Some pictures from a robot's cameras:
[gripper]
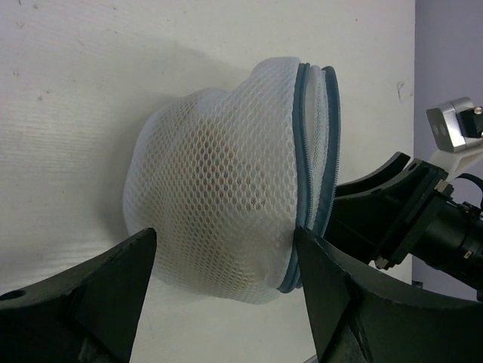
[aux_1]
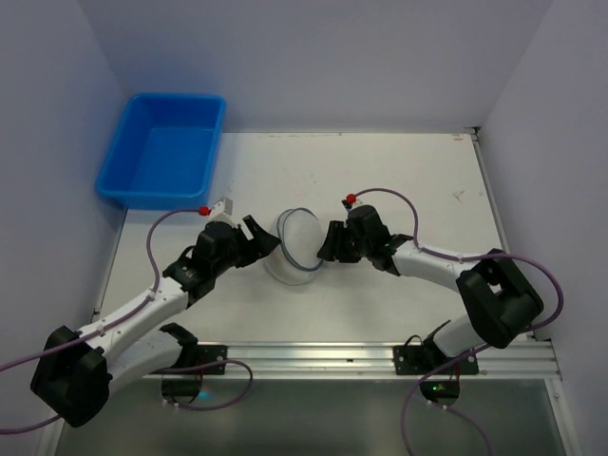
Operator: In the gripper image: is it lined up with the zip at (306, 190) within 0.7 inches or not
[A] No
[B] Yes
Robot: A
